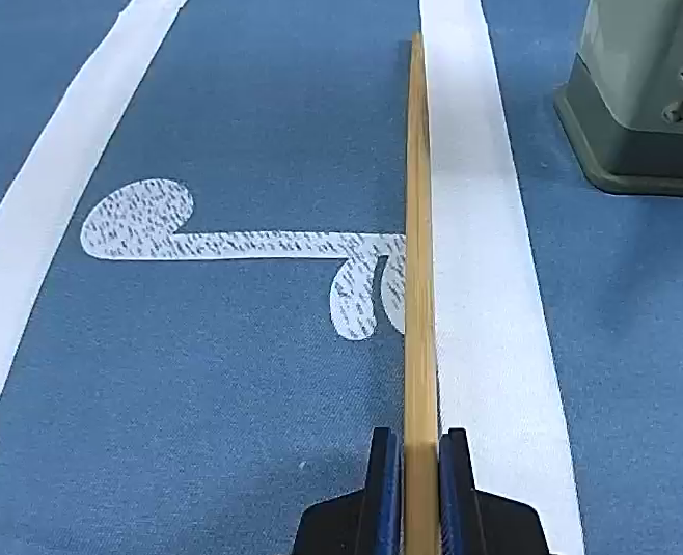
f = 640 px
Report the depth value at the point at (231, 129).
Around 20.2 centimetres
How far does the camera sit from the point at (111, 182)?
Around 18.6 centimetres
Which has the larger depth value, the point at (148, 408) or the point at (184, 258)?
The point at (184, 258)
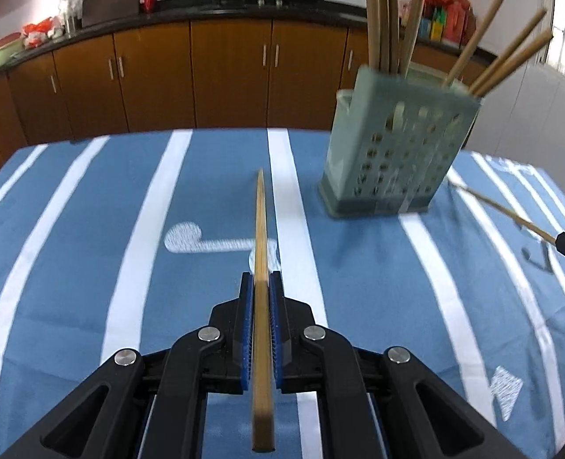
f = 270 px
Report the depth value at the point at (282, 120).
Around 139.2 centimetres
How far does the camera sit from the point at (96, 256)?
Around 19.7 centimetres
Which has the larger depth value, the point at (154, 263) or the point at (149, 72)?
The point at (149, 72)
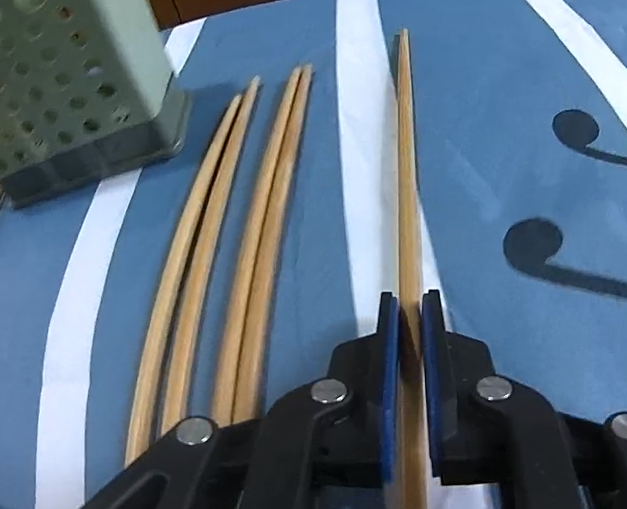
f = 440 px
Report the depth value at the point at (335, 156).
Around 18.0 centimetres
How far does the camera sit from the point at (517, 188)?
Around 14.9 centimetres
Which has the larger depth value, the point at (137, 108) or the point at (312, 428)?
The point at (137, 108)
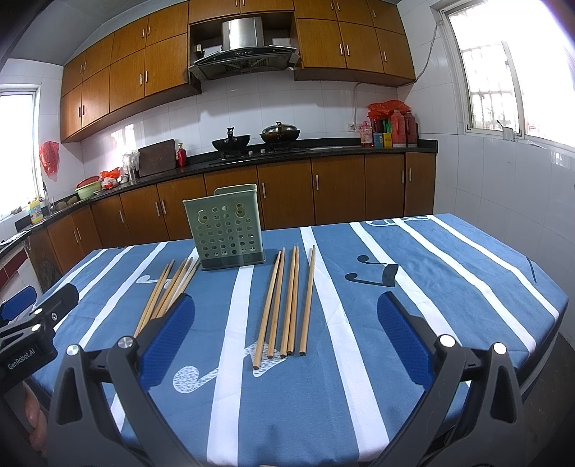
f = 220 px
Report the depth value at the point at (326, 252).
Around 44.1 centimetres
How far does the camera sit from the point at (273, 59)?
Around 139.9 centimetres
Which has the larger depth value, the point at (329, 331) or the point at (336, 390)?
The point at (329, 331)
